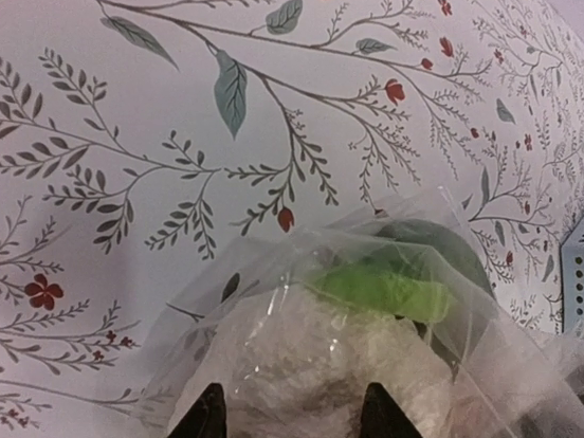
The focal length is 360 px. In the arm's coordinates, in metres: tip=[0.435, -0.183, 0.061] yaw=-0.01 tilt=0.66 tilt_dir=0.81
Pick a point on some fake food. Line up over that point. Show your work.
Fake food: pixel (382, 290)
Going straight down, the gripper lands at: (228, 342)
Gap right in the picture ≈ 0.033 m
Gap up in the picture ≈ 0.029 m
Picture right, in the arm's axes = (cos(yaw), sin(yaw)) = (cos(-0.01), sin(-0.01)) = (1.000, -0.010)
Picture up, in the arm's axes = (-sin(yaw), cos(yaw)) = (0.010, 1.000)
Move = gap right × picture right + gap up × picture up = 0.033 × (1.000, -0.010) + 0.029 × (0.010, 1.000) = (0.033, 0.029) m
New position = tip + move = (0.435, -0.183) + (0.033, 0.029) = (0.468, -0.154) m
Length of the move = √(0.033² + 0.029²) = 0.044 m
Already lined up (within 0.02 m)? 0.044 ≥ 0.02, so no
